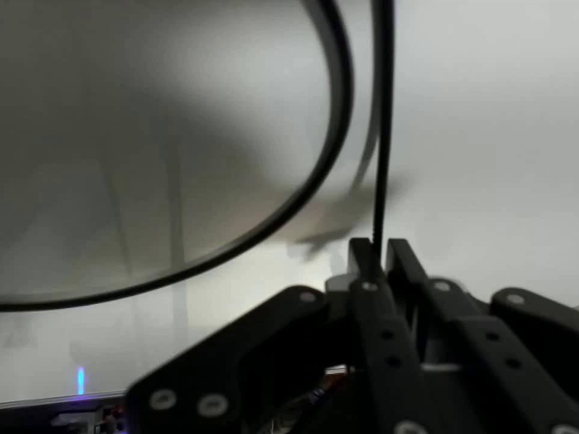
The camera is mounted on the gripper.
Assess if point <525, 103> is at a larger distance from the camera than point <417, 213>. No.
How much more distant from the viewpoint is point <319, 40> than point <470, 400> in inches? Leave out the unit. 0.9
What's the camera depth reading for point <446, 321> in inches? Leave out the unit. 4.2
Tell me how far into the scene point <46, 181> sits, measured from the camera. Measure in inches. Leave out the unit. 5.3
